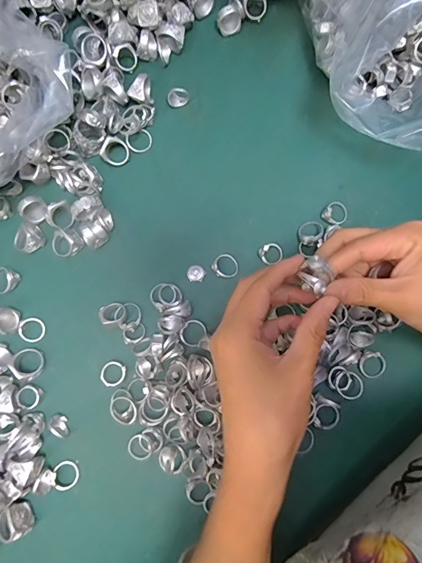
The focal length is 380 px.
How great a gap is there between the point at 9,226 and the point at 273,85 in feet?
0.977

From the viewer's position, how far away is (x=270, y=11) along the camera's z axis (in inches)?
15.84

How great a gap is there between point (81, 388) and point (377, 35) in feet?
1.407

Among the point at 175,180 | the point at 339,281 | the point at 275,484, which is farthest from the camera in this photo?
the point at 175,180

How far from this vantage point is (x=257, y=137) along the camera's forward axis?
1.263ft

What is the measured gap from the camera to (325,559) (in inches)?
8.79

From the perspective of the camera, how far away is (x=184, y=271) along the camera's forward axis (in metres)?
0.359

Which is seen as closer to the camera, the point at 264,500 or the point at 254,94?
the point at 264,500

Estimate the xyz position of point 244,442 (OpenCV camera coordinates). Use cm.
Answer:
(1.9, 9.1, 21.6)

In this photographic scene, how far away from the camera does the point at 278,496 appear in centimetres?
21.2

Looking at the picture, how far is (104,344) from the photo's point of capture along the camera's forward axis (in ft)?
1.147

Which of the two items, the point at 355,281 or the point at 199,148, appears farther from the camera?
the point at 199,148

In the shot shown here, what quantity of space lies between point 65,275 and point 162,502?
219mm

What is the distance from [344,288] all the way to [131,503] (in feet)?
0.841

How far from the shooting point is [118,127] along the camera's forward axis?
37.4 cm

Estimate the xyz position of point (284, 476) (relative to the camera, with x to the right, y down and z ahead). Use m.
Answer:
(0.041, 0.107, 0.212)

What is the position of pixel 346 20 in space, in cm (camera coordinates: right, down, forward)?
(12.6, -24.2, 35.6)

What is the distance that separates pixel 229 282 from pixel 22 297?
192 mm

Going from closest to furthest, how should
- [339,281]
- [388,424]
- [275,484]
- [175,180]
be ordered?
[275,484] < [339,281] < [388,424] < [175,180]

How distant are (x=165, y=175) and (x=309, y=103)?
16.2cm

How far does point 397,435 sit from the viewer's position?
332 millimetres

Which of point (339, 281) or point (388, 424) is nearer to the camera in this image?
point (339, 281)

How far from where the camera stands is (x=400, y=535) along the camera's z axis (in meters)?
0.195
